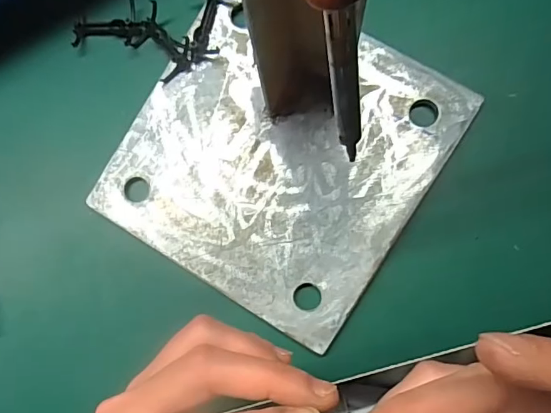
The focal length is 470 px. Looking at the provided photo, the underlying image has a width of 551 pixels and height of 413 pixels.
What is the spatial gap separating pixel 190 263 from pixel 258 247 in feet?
0.156

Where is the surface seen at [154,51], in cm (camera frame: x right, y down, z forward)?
(-8.8, -11.0, 35.3)

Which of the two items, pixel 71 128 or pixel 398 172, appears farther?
pixel 71 128

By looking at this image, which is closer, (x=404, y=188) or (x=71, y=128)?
(x=404, y=188)

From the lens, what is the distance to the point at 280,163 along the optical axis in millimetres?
325

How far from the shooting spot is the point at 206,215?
32.3 centimetres

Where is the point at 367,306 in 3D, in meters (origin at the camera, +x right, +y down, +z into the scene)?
(0.060, 0.066, 0.306)

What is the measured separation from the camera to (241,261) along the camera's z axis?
316 millimetres

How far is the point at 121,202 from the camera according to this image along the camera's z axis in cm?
32.9

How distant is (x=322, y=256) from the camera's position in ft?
1.024

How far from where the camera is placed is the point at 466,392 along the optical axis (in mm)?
148

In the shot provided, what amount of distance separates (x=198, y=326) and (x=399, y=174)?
181 mm

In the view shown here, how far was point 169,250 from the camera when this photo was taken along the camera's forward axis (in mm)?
320

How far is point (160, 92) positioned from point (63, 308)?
0.552 ft

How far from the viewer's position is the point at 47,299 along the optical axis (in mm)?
328

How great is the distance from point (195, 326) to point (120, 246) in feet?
0.495

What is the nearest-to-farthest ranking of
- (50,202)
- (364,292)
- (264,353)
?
(264,353), (364,292), (50,202)

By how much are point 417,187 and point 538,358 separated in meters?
0.206

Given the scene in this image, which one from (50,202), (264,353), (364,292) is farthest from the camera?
(50,202)

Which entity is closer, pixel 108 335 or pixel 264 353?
pixel 264 353

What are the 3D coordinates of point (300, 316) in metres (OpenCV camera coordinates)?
(0.017, 0.073, 0.306)

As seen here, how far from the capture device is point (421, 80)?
1.078ft

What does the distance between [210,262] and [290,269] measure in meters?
0.055
